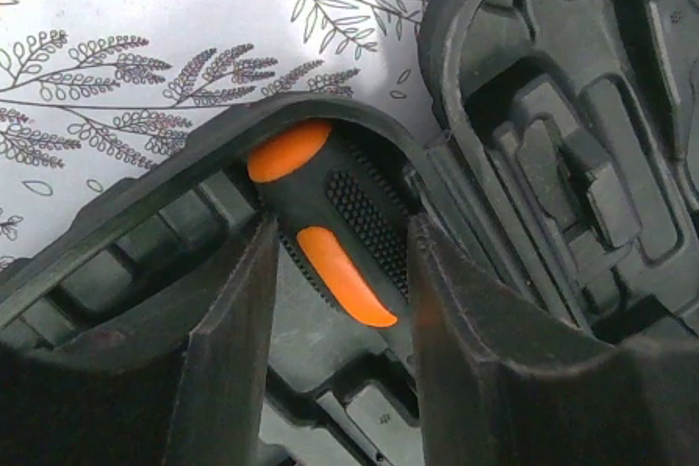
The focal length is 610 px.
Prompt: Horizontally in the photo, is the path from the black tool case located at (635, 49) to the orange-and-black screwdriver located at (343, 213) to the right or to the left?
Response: Left.

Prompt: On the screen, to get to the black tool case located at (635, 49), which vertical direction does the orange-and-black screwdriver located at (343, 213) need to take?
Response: Up.

